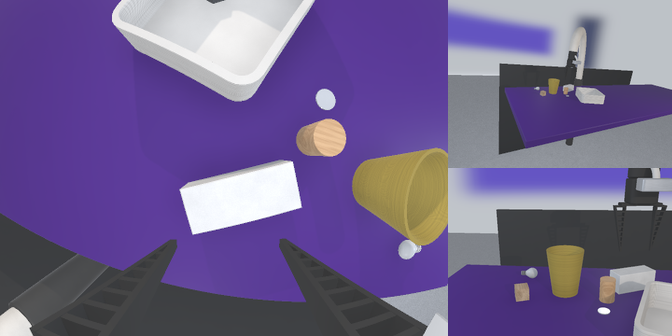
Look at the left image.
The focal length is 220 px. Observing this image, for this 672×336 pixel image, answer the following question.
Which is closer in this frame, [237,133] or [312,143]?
[312,143]

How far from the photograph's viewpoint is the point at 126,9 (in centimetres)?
16.2

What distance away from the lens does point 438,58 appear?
0.668 feet

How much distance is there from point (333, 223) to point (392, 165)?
0.098 m

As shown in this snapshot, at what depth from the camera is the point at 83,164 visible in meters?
0.221

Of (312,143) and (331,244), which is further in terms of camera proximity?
(331,244)

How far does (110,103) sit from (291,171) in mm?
199

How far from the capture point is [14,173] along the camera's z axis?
0.732 feet

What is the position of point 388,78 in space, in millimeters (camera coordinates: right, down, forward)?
(209, -115, 209)

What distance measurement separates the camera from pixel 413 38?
20.3cm

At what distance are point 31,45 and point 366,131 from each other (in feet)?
1.590

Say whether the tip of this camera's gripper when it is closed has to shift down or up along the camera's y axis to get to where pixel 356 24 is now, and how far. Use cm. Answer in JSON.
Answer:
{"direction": "up", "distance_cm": 23.4}

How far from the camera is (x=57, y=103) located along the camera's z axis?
216mm

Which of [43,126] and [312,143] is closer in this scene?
[312,143]

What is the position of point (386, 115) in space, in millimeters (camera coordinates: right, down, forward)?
(198, -64, 213)

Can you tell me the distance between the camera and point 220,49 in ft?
0.683

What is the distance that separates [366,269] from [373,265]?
1.1 centimetres

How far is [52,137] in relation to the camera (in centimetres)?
21.9

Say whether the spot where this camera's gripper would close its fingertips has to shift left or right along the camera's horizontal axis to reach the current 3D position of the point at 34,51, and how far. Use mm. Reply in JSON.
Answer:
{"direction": "left", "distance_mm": 288}

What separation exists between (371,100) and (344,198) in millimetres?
120

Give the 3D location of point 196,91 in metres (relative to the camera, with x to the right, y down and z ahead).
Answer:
(-0.028, -0.078, 0.214)

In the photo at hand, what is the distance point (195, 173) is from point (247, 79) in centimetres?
10.6

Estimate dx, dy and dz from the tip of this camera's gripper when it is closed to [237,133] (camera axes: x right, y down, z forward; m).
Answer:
(0.011, -0.084, 0.078)

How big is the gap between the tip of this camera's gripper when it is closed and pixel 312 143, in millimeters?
107

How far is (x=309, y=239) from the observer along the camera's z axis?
0.733 feet
